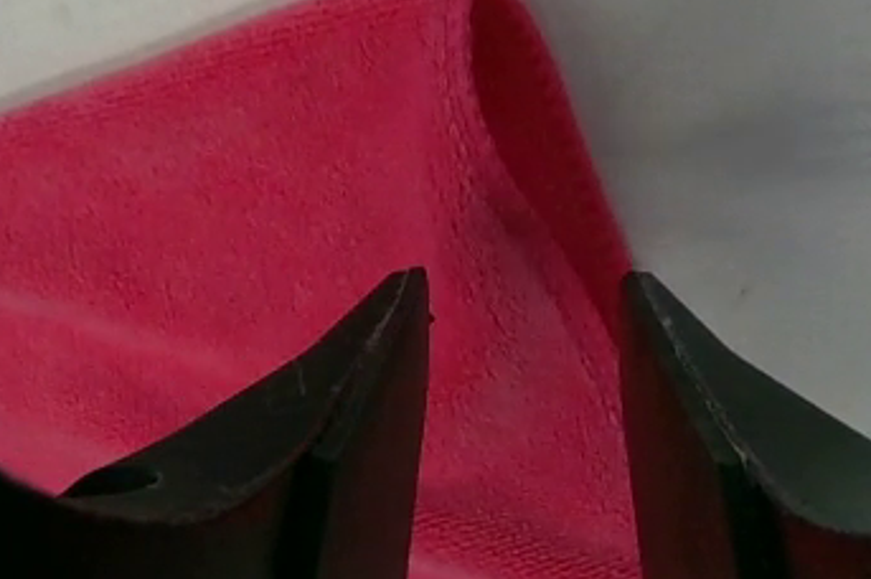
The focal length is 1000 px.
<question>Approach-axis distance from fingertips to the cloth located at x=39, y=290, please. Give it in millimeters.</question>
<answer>31mm from the fingertips.</answer>
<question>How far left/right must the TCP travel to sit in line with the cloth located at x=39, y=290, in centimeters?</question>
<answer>10.1cm left, more or less.</answer>
